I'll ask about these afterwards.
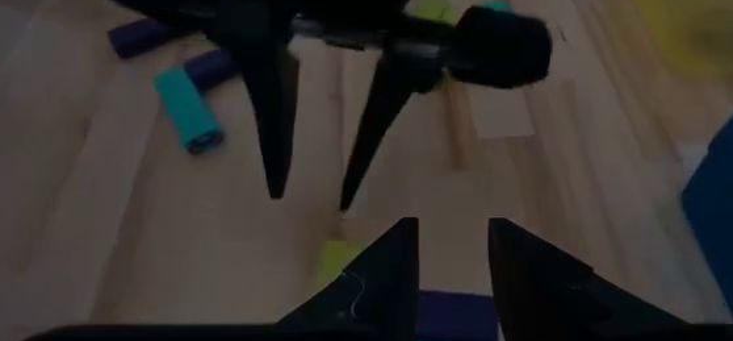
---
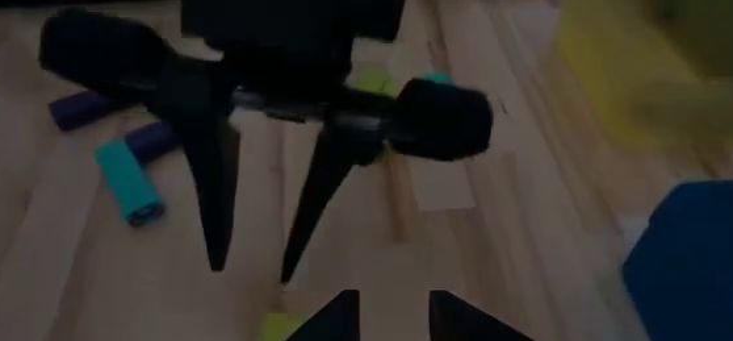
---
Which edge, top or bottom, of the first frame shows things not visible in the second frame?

bottom

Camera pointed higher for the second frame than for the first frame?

yes

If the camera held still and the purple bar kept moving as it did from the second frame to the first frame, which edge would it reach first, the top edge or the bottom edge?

the top edge

